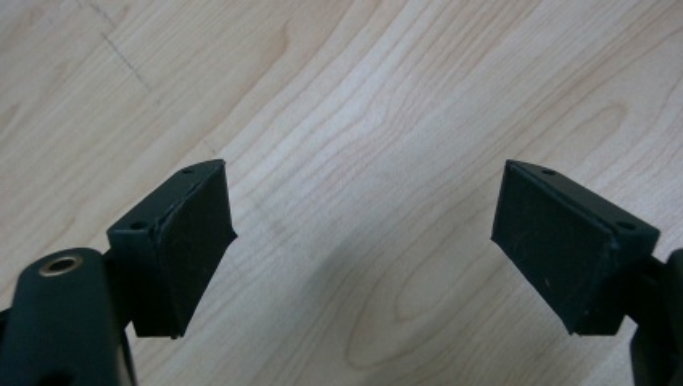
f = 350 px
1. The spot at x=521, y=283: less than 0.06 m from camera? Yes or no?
no
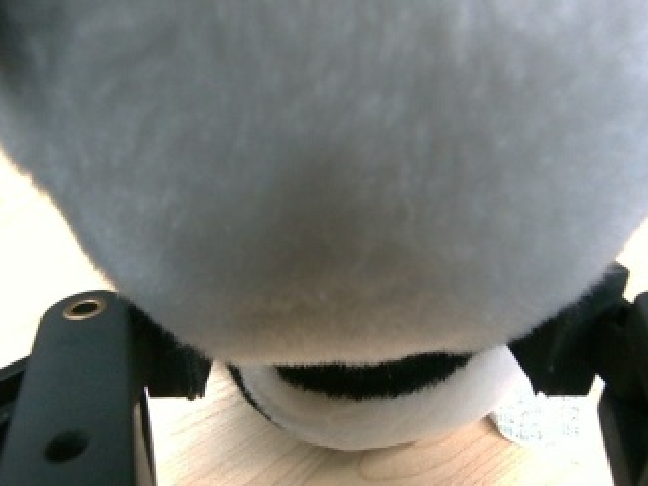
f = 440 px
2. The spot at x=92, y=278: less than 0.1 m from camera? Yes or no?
no
